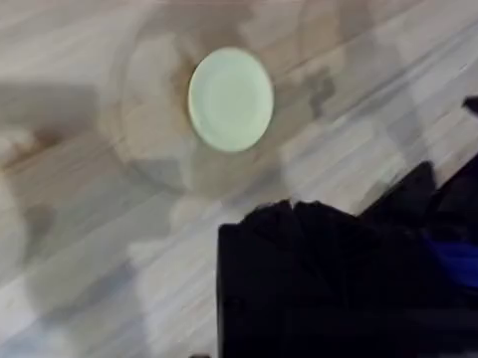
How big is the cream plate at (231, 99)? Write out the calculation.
True span ≈ 12.0 cm
Opposite edges: (231, 47), (231, 152)
Apparent span = 152 - 47 = 105 px
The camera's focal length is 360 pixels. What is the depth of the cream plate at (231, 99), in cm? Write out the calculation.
Distance from the camera = focal length · true span / apparent span = 360 · 12.0 / 105 = 41.1 cm
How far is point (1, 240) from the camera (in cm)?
32.8
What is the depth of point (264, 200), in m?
0.468
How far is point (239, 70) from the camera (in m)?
0.422
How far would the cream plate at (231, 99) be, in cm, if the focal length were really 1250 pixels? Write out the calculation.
Distance from the camera = focal length · true span / apparent span = 1250 · 12.0 / 105 = 142.9 cm
